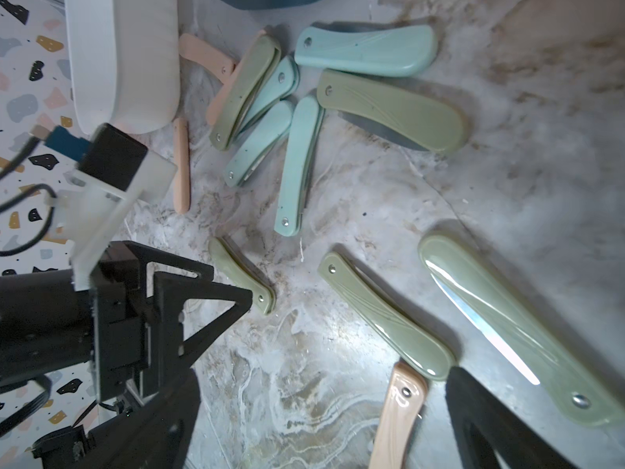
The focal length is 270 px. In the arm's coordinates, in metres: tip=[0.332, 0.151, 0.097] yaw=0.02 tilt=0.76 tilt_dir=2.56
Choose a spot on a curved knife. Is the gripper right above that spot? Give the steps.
Curved knife: at (493, 306)
Going straight down, the gripper lands at: (403, 320)
Error right in the image ≈ 0.043 m
Error up in the image ≈ 0.017 m
Image right, in the arm's axes = (cos(yaw), sin(yaw)) = (cos(0.02), sin(0.02)) = (1.000, 0.020)
Image up, in the arm's axes = (-sin(yaw), cos(yaw)) = (-0.020, 1.000)
Move = error right * image right + error up * image up = 0.043 * (1.000, 0.020) + 0.017 * (-0.020, 1.000) = (0.043, 0.018) m
Target = tip + move = (0.332, 0.151) + (0.043, 0.018) = (0.375, 0.169) m
Distance to move = sqrt(0.043^2 + 0.018^2) = 0.047 m
Lined up (within 0.02 m)? 0.047 >= 0.02, so no
